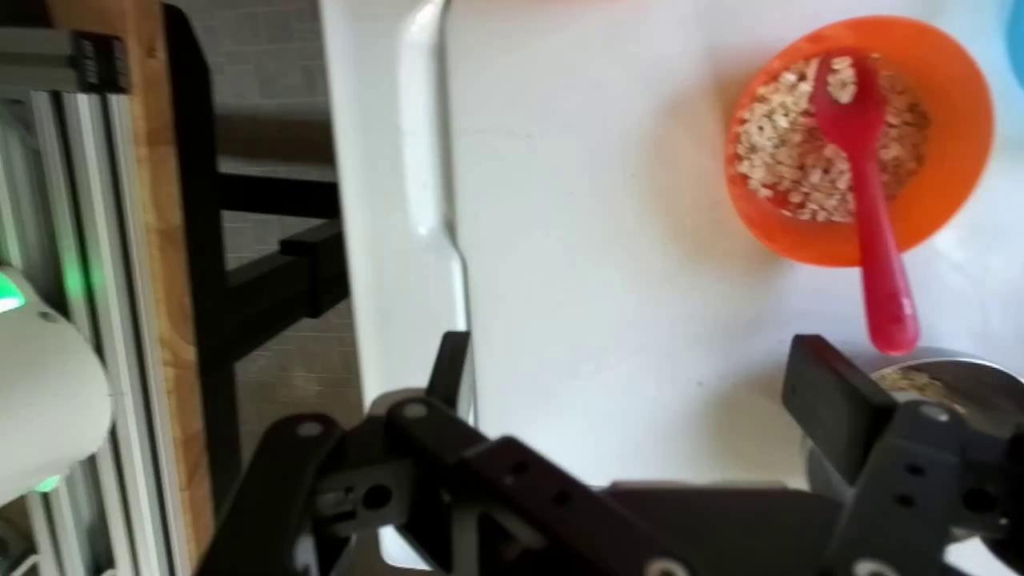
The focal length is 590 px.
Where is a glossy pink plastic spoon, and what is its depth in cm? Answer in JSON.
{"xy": [876, 216], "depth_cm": 28.8}
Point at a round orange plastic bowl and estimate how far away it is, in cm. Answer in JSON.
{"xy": [956, 120], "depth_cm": 29.0}
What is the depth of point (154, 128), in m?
0.435
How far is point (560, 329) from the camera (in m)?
0.395
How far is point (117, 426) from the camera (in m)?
0.471
